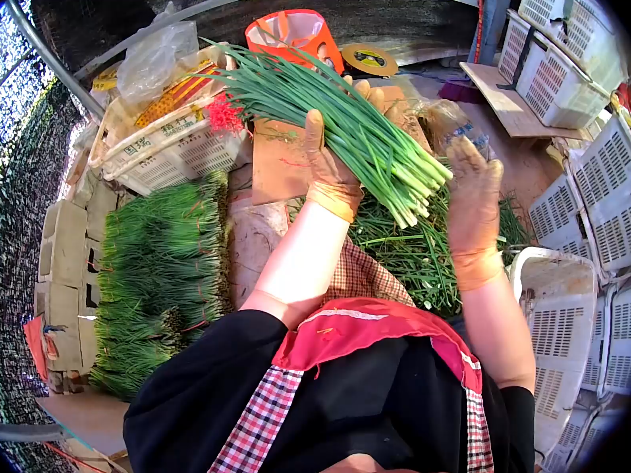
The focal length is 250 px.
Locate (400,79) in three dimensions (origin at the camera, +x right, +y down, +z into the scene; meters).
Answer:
(0.495, -0.882, 1.119)

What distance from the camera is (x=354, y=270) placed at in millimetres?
463

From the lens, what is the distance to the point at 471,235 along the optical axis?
22.9 centimetres

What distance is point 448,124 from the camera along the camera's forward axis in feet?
2.712

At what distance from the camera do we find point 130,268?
0.860 meters

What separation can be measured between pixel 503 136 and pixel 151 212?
1803mm

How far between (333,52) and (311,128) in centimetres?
70.3

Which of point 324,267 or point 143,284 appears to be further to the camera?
point 143,284

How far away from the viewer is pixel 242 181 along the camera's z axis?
1035 millimetres

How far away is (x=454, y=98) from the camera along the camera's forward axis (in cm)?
95.3

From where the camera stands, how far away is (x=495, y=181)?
0.201 metres

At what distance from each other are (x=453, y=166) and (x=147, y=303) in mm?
1124

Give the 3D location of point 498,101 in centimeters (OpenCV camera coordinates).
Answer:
(78.2, -55.5, 68.9)

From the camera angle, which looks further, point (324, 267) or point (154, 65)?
point (154, 65)

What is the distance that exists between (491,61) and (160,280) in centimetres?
201.1

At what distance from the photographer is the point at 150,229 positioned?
90.2 cm

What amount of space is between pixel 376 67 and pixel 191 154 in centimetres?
80.2

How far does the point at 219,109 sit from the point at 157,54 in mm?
500

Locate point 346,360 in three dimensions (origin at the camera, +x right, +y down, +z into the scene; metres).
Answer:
(0.027, 0.104, 0.185)

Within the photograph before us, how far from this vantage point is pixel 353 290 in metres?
0.461
